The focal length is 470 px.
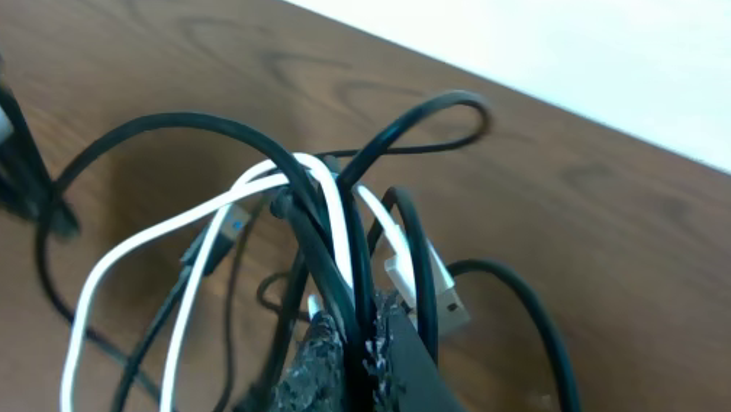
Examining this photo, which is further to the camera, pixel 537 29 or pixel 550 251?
pixel 537 29

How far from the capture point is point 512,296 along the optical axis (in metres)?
0.38

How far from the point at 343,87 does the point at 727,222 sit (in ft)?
1.27

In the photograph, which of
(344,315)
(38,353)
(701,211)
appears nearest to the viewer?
(344,315)

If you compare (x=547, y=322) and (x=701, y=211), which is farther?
(x=701, y=211)

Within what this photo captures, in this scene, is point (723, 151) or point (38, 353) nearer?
point (38, 353)

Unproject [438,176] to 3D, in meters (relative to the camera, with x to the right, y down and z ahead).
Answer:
(0.067, -0.028, 0.436)

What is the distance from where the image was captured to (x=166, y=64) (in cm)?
47.6

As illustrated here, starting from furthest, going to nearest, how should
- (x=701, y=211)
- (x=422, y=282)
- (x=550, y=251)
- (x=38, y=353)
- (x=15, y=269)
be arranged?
(x=701, y=211) → (x=550, y=251) → (x=15, y=269) → (x=38, y=353) → (x=422, y=282)

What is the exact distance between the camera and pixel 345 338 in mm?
85

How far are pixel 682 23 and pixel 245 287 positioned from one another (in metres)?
0.43

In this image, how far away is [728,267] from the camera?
418 mm

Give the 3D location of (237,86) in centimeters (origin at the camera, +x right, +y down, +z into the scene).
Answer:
(-13.1, -12.3, 47.1)

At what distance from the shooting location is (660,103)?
18.30 inches

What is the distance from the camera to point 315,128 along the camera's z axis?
45.0 cm

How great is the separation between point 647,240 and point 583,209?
0.06 meters

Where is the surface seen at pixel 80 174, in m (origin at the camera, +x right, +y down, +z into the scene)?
(-0.242, -0.027, 0.388)

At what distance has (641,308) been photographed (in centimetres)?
38.5

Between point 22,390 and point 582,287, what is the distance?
408 millimetres

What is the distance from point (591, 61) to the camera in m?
0.46

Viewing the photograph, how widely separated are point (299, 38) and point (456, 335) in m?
0.36

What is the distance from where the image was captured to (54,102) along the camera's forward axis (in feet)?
1.41

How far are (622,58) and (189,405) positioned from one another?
18.59 inches
